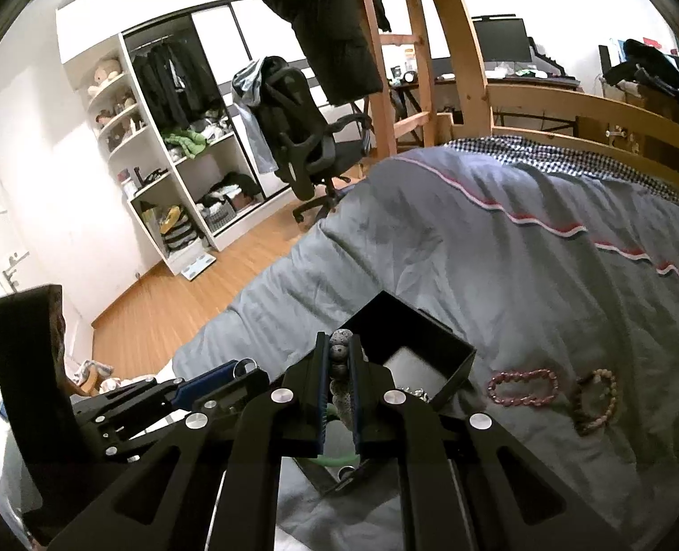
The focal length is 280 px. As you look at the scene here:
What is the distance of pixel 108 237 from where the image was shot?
170.7 centimetres

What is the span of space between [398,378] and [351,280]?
0.427ft

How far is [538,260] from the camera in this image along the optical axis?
11.53 inches

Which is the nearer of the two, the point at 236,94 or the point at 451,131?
the point at 451,131

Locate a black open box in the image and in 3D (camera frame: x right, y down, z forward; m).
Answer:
[412, 328], at (0.073, 0.053, 0.269)

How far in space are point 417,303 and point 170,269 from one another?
82.74 inches

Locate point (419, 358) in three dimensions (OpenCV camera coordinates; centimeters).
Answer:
(8.6, 8.9, 28.1)

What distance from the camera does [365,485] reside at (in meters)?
0.197

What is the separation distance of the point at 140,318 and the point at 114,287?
672 mm

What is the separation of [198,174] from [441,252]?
2.369 meters

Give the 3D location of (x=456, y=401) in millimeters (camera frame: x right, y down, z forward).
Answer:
(115, 124, 234)

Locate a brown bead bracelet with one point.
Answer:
(597, 402)

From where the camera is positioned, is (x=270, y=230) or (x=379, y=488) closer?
(x=379, y=488)

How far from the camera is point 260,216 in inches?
82.21

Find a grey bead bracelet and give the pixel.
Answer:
[340, 359]

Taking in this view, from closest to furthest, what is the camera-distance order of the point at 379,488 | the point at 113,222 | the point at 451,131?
the point at 379,488 < the point at 451,131 < the point at 113,222

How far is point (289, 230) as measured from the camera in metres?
1.826

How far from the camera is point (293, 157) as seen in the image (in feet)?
4.384

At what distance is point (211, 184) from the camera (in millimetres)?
2207

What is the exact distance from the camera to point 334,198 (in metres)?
1.676

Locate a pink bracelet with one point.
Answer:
(523, 387)
